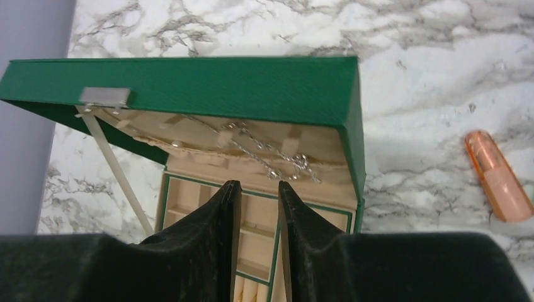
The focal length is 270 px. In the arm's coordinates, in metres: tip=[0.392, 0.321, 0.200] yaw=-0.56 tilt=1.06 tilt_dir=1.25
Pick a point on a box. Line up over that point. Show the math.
Box: at (249, 119)
Spot straight below the gripper: (312, 188)
Gap right in the image ≈ 0.017 m (measured in the arm's xy plane; from this camera angle, the point appears left of the landing spot)
Gap up in the image ≈ 0.025 m
Image right, in the arm's axes = (cos(yaw), sin(yaw)) = (cos(-0.56), sin(-0.56)) = (0.847, -0.531)
Image up, in the arm's axes = (-sin(yaw), cos(yaw)) = (0.531, 0.847)
Move = gap right · image right + gap up · image up = 0.017 · (0.847, -0.531) + 0.025 · (0.531, 0.847) = (0.028, 0.012) m
Target = tip + move = (0.392, 0.321) + (0.028, 0.012) = (0.420, 0.333) m
Length of the move = √(0.028² + 0.012²) = 0.030 m
Lined up already (within 0.02 m)? 0.030 ≥ 0.02, so no
